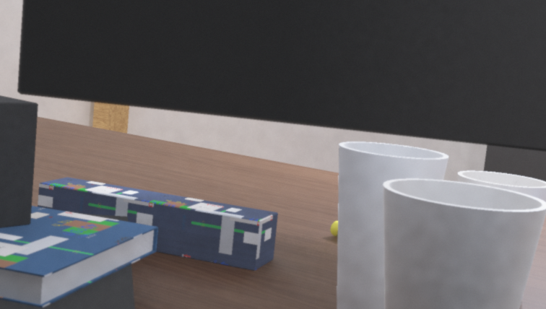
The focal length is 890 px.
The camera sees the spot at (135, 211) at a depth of 0.70m.
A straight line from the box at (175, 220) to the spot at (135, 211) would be 0.03m long.
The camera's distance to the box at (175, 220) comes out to 0.69m.
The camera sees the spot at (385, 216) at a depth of 0.47m.
